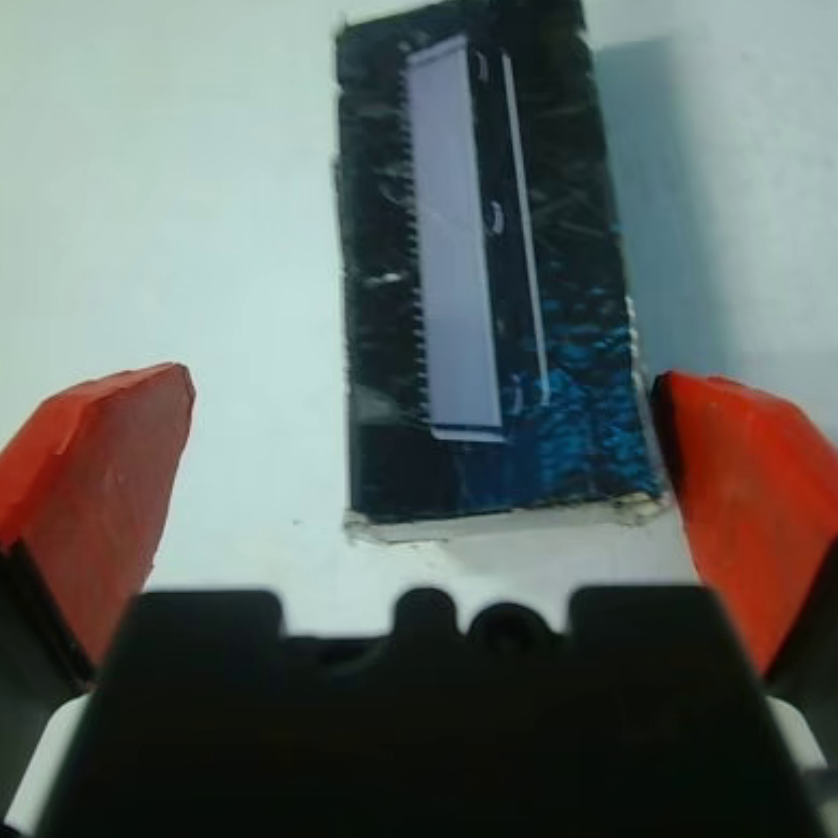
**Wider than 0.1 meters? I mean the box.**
No

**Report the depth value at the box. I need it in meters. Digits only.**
0.129

